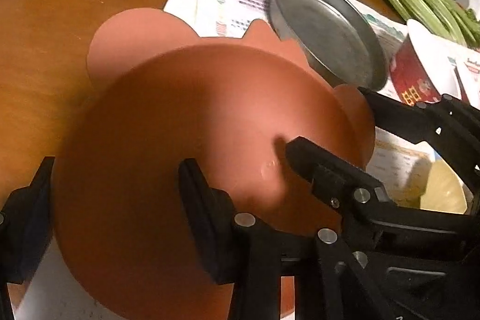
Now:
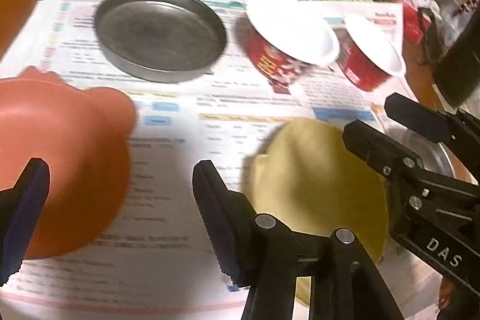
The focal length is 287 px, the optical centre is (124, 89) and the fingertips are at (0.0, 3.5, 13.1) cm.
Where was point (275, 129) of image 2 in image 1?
[416, 164]
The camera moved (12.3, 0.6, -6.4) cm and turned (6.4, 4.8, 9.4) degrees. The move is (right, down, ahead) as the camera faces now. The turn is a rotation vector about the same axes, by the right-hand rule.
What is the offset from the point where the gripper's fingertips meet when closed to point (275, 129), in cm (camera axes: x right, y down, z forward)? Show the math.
Same point in image 1: (416, 164)
Lens distortion: too large to triangulate
Estimated depth: about 22.9 cm
Right of the camera: about 13.5 cm
Down from the camera: about 3.6 cm
From the fingertips = (right, down, depth) - fingertips = (13.5, 3.6, 22.9) - (0.0, 3.5, 13.1) = (13.5, 0.1, 9.8) cm
Between the fingers? no
